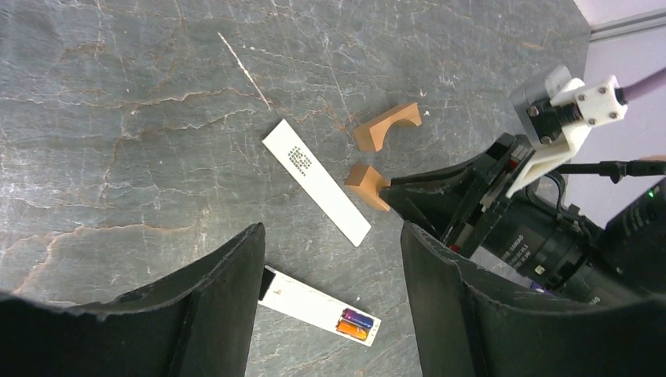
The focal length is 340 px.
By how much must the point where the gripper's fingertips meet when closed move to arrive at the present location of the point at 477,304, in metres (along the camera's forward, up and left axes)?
(-0.077, -0.005, -0.032)

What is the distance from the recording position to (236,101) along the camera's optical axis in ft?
0.881

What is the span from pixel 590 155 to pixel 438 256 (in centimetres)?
84.5

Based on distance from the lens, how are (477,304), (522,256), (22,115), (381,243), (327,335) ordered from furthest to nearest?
1. (381,243)
2. (327,335)
3. (522,256)
4. (22,115)
5. (477,304)

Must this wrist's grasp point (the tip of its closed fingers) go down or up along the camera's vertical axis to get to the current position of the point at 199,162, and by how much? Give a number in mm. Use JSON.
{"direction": "up", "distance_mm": 40}

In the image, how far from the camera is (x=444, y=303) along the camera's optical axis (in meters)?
0.093

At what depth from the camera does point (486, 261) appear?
53.2 cm

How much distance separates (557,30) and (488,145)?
32.1cm

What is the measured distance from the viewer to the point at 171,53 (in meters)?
0.238

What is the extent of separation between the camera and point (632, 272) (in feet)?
0.619

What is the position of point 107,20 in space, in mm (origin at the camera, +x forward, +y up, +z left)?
(213, 107, 147)

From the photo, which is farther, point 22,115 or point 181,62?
point 181,62

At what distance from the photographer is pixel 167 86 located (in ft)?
0.781

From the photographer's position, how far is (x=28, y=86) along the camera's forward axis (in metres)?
0.194

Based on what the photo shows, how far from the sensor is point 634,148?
697 mm

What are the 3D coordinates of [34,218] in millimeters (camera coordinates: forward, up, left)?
(200, -18, 181)

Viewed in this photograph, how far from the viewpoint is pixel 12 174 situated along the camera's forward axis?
0.631 ft

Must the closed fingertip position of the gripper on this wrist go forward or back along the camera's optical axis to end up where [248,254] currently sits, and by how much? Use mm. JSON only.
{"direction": "back", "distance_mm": 32}

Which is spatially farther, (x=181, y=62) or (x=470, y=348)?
(x=181, y=62)

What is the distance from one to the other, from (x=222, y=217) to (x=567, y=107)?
24.3cm

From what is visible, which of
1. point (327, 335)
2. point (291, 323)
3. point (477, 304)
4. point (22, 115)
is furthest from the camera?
point (327, 335)

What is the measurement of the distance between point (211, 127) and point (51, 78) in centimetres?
9.6

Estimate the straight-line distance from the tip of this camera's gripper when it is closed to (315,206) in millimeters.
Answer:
176

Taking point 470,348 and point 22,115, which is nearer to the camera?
point 470,348

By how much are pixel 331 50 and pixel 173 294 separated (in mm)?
292

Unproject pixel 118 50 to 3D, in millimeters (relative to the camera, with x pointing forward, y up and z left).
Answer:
(219, 90, 143)

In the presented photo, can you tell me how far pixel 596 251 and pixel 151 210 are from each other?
0.299m
